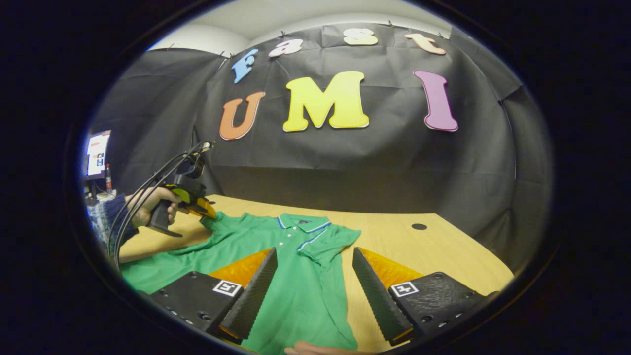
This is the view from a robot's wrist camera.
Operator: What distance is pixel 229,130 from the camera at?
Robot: 0.704m or so.
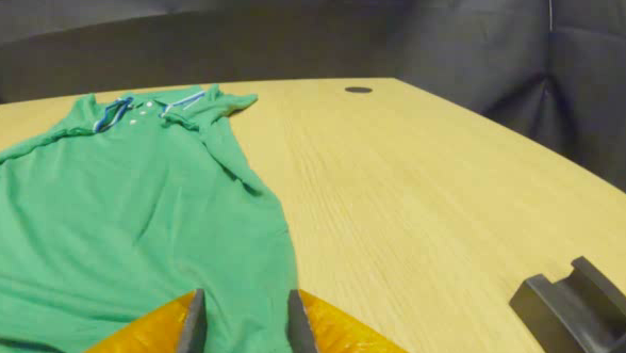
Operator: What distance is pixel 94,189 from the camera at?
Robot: 0.277m or so.
